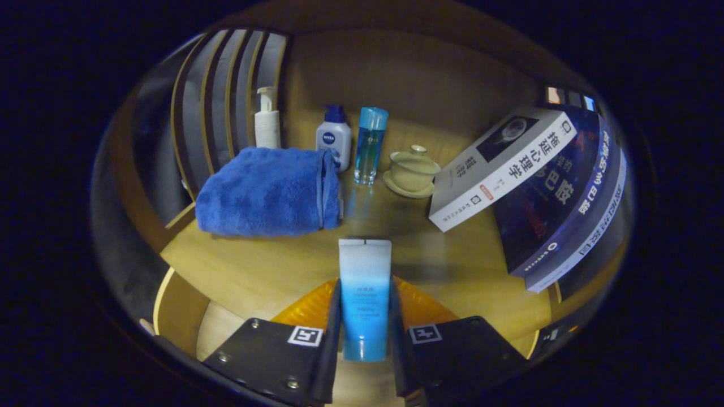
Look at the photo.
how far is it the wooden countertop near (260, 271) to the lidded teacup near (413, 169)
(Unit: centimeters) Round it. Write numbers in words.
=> twenty-three centimetres
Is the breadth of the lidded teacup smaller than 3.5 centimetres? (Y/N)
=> N
